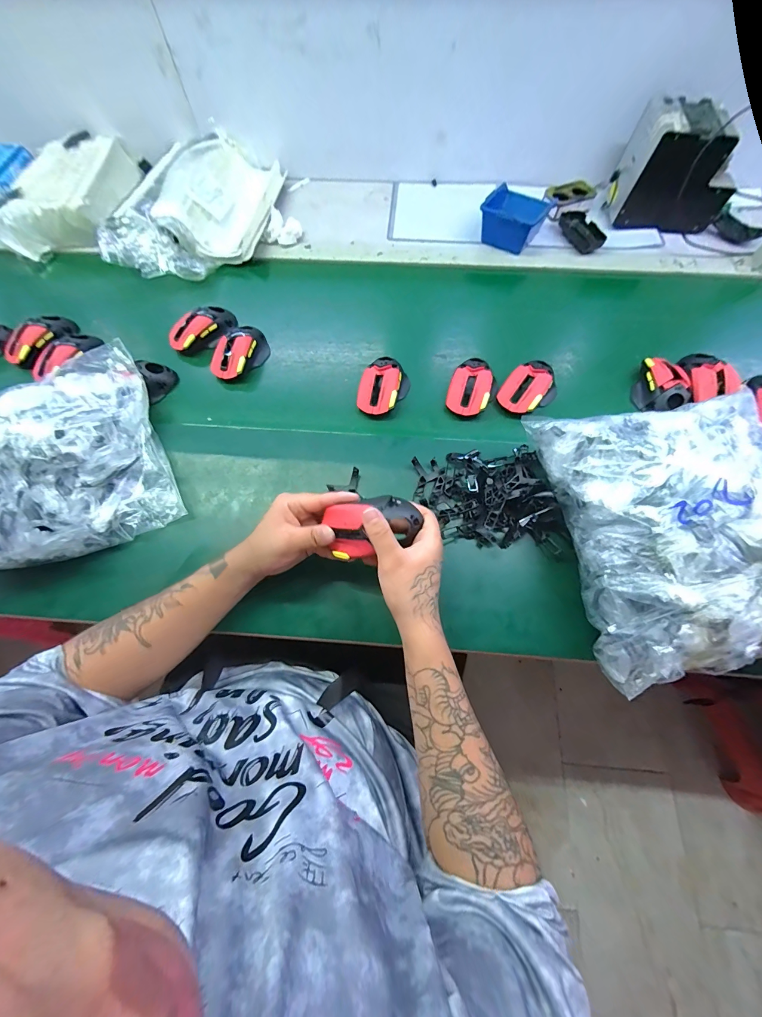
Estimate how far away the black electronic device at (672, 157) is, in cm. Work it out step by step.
Endpoints: (671, 96), (671, 233)
Actual size ≈ 25.6 cm
Size in pixels = 233 - 96 = 137 px
Focal length ≈ 340 px
Depth = focal length * actual size / size in pixels = 340 * 25.6 / 137 = 63.5 cm
